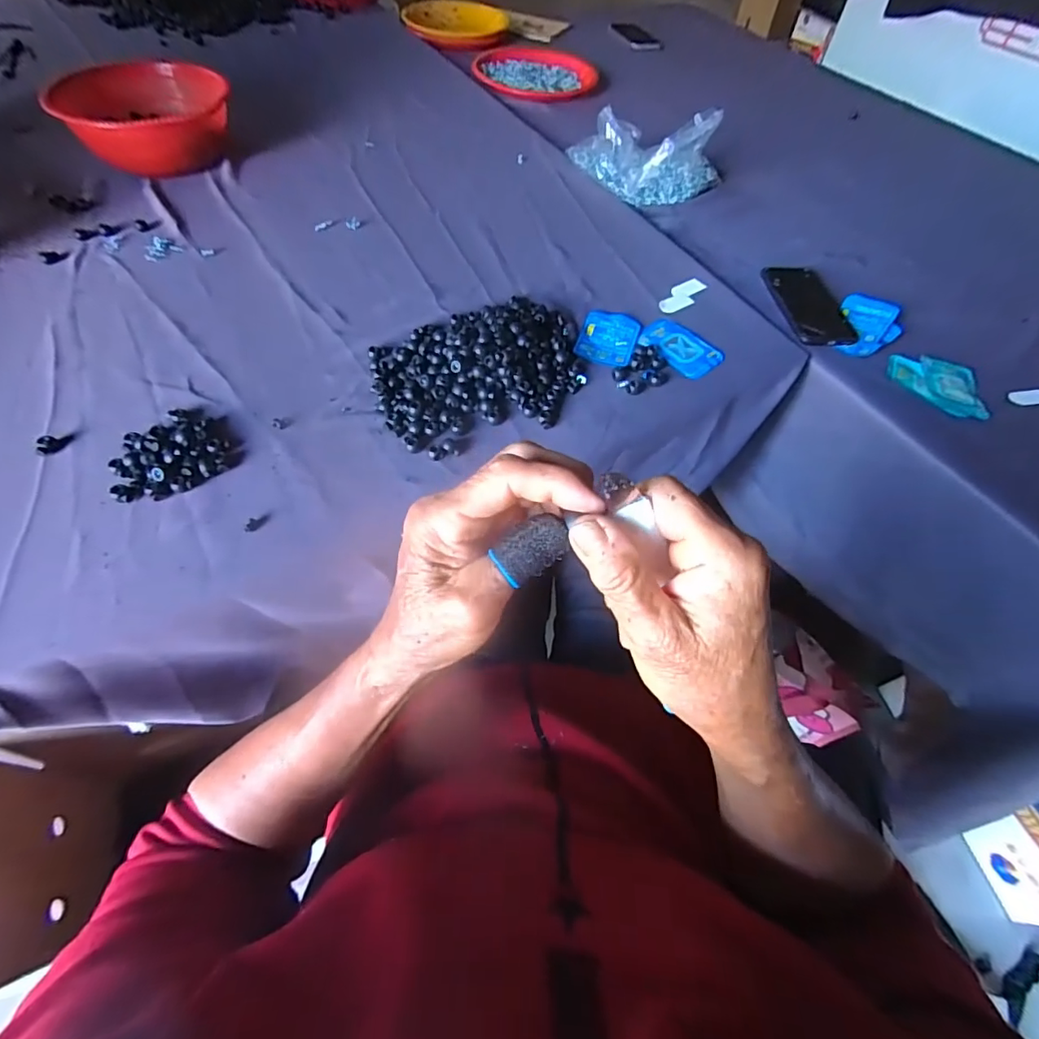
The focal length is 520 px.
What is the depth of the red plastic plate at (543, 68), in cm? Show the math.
Edge pixels: (470, 68), (600, 79)
Actual span: about 27.7 cm
Apparent span = sqrt((600 - 470)^2 + (79 - 68)^2) = 130 px
Distance = focal length * actual span / apparent span = 520 * 27.7 / 130 = 110.8 cm
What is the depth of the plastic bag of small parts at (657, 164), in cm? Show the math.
Edge pixels: (568, 156), (709, 159)
Actual span: about 22.2 cm
Apparent span = sqrt((709 - 568)^2 + (159 - 156)^2) = 141 px
Distance = focal length * actual span / apparent span = 520 * 22.2 / 141 = 81.9 cm
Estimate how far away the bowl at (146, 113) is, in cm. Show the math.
Edge pixels: (40, 104), (228, 104)
Actual span: about 29.0 cm
Apparent span = 228 - 40 = 188 px
Distance = focal length * actual span / apparent span = 520 * 29.0 / 188 = 80.2 cm
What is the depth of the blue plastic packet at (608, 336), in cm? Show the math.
Edge pixels: (581, 328), (635, 347)
Actual span: about 6.9 cm
Apparent span = sqrt((635 - 581)^2 + (347 - 328)^2) = 57 px
Distance = focal length * actual span / apparent span = 520 * 6.9 / 57 = 62.9 cm
